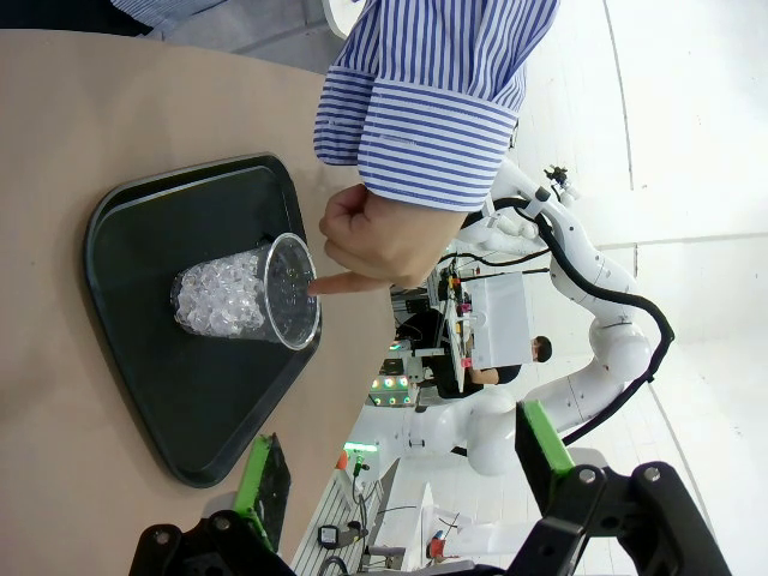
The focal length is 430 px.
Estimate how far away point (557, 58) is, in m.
3.482
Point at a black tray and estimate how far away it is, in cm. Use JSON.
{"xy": [204, 393], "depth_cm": 37.5}
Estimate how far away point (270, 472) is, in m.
0.124
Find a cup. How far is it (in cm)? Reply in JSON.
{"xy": [249, 294], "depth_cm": 31.1}
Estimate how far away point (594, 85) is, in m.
3.502
